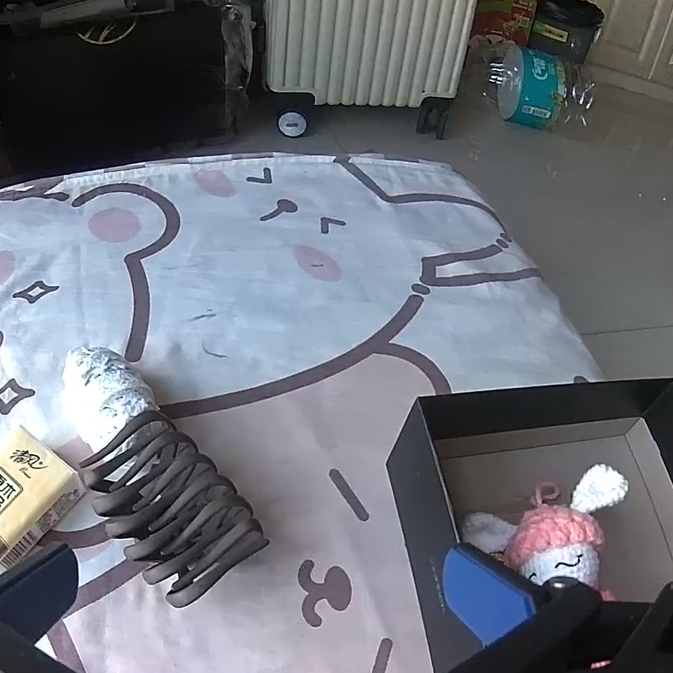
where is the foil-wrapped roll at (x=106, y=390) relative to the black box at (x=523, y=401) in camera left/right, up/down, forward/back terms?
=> 23 cm to the left, 1 cm up, 1 cm forward
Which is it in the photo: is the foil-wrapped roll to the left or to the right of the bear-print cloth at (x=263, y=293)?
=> left
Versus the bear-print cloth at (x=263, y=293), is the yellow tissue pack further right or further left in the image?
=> left
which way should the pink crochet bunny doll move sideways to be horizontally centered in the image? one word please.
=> left
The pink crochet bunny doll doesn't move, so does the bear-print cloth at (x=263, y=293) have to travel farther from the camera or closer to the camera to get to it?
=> closer
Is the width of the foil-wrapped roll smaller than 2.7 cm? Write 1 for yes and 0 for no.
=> 0
